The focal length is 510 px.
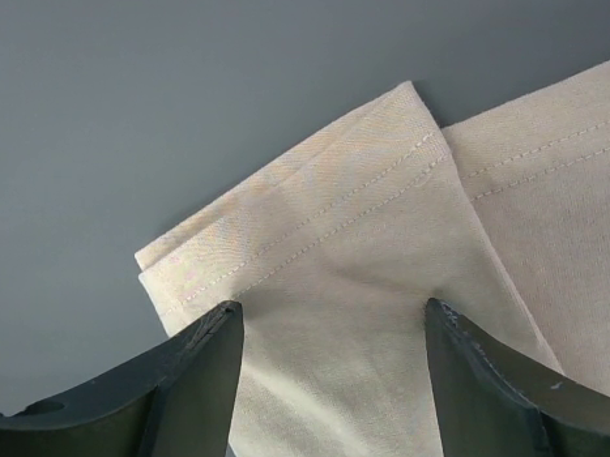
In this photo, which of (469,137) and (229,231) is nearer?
(469,137)

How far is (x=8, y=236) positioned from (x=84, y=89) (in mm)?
65

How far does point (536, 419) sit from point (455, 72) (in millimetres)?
103

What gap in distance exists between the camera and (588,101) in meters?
0.131

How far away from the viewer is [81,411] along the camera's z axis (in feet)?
0.230

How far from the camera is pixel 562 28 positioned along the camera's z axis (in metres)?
0.132

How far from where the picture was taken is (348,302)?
0.156m

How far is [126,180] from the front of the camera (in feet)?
0.581

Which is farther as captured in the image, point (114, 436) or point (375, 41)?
point (375, 41)

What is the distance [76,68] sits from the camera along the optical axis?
0.178 meters

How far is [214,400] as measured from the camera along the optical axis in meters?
0.115

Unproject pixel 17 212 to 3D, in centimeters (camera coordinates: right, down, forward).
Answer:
(-10.6, -0.6, 19.3)

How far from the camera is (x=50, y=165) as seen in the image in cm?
18.6

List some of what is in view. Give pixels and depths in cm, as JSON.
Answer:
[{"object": "tan cloth", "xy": [336, 234], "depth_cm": 15.5}]

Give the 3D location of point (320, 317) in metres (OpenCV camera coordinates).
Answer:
(0.005, 0.028, 0.159)

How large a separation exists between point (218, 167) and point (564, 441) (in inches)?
5.19

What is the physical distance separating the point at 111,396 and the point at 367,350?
9.2 cm

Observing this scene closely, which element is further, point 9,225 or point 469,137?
point 9,225
